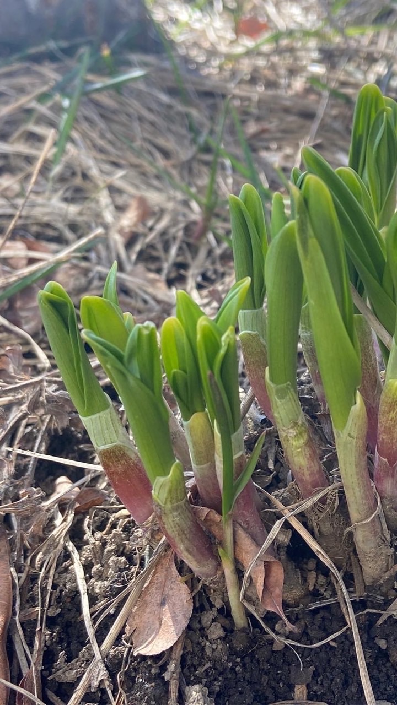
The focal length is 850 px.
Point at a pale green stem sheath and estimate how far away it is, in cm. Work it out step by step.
Pixel: (361, 495)
Opposite edges: (357, 392), (375, 583)
Size in the image = √((375 - 357)² + (583 - 392)²) = 192 px
Physical size ≈ 5.4 cm
Depth = focal length · physical size / size in the image = 850 · 5.4 / 192 = 23.9 cm
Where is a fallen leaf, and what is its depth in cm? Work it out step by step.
Pixel: (246, 555)
Opposite edges: (205, 506), (294, 628)
Size in the image = √((294 - 205)² + (628 - 506)²) = 151 px
Physical size ≈ 4.4 cm
Depth = focal length · physical size / size in the image = 850 · 4.4 / 151 = 24.8 cm
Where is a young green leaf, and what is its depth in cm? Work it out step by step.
Pixel: (328, 298)
Opposite edges: (309, 175), (345, 423)
Size in the image = √((345 - 309)² + (423 - 175)²) = 251 px
Physical size ≈ 6.1 cm
Depth = focal length · physical size / size in the image = 850 · 6.1 / 251 = 20.7 cm
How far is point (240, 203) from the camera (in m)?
0.24
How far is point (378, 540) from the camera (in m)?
0.25
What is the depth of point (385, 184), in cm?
26.3
